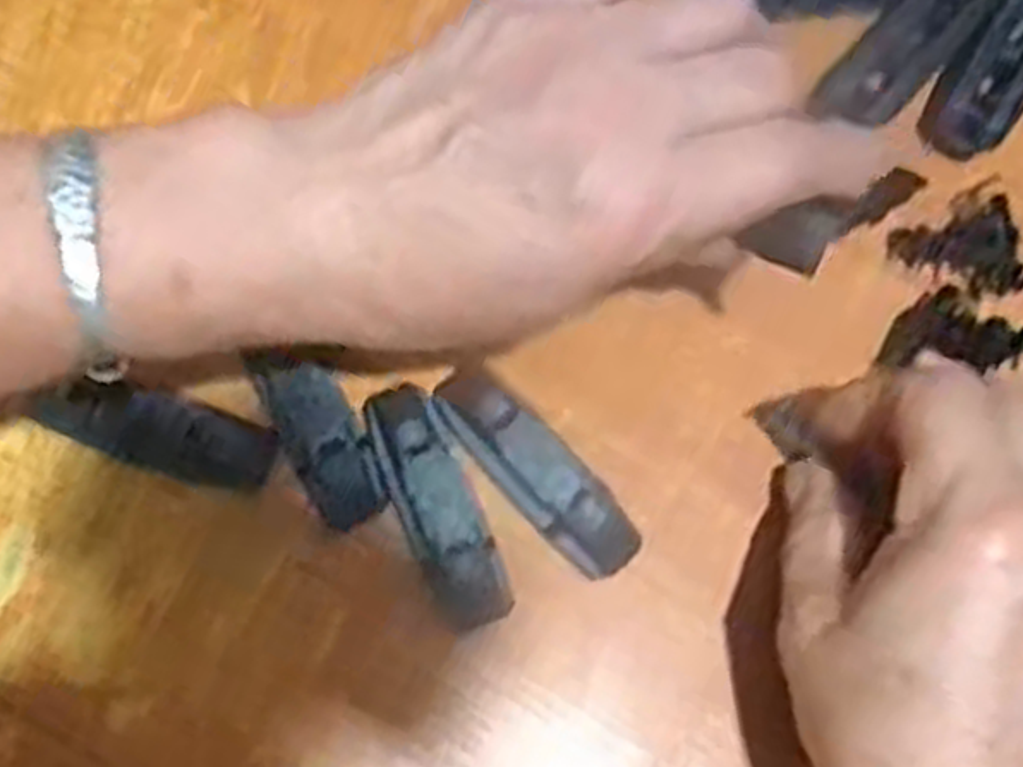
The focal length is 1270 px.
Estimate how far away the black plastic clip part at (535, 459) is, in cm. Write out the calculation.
Edges: (444, 377), (625, 567)
Actual size ~ 7.6 cm
Size in pixels = sqrt((625 - 444)**2 + (567 - 377)**2) = 262 px
Depth = focal length * actual size / size in pixels = 1270 * 7.6 / 262 = 36.8 cm
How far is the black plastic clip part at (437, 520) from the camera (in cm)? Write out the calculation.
Edges: (388, 389), (488, 625)
Actual size ~ 7.3 cm
Size in pixels = sqrt((488 - 388)**2 + (625 - 389)**2) = 256 px
Depth = focal length * actual size / size in pixels = 1270 * 7.3 / 256 = 36.2 cm
